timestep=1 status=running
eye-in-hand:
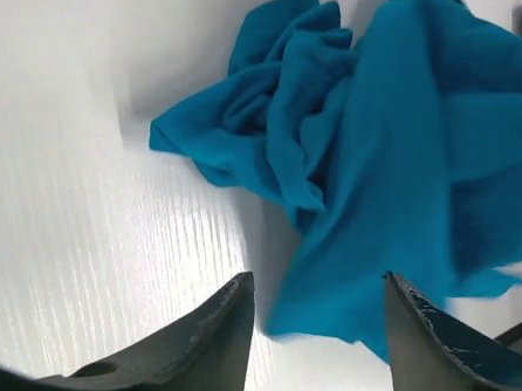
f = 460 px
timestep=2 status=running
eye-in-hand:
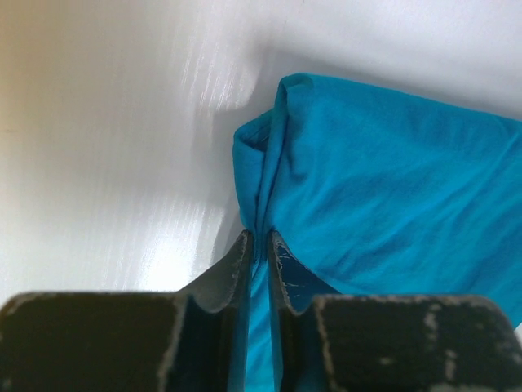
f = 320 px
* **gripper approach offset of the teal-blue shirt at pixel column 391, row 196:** 0.025 metres.
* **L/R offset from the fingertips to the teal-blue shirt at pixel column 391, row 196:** 0.071 metres to the right.
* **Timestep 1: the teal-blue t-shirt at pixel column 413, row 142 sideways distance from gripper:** 0.047 metres to the right.
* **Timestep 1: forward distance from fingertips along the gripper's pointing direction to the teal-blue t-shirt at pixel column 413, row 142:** 0.093 metres.
